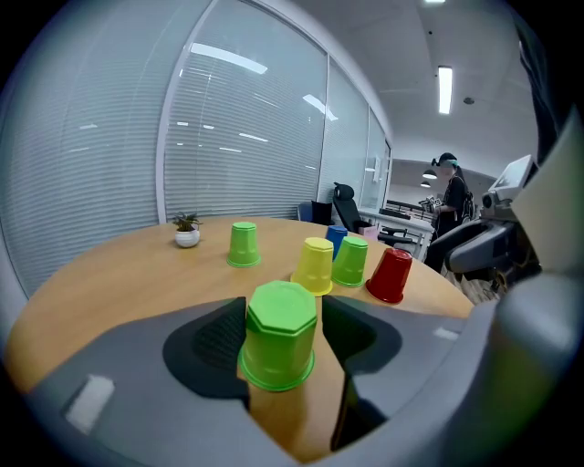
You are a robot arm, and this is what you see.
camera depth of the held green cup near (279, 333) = 8.0 cm
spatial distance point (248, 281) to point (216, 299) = 6.2 cm
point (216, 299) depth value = 17.0 cm
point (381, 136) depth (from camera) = 213.0 cm
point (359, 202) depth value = 191.1 cm
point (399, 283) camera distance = 18.3 cm
